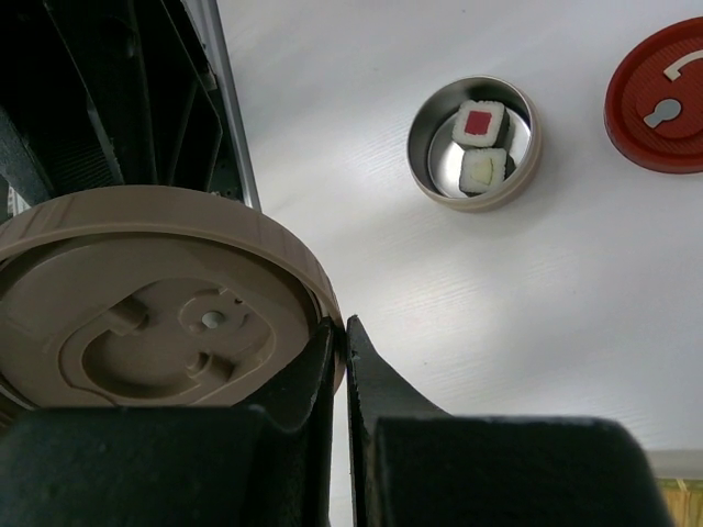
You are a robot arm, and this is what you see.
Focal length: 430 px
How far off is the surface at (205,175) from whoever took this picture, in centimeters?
16.9 cm
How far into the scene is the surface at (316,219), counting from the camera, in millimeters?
502 mm
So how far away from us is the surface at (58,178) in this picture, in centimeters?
12.2 cm
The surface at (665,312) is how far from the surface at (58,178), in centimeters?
39.5 cm
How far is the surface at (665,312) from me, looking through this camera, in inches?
13.1 in
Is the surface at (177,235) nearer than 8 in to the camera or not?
yes
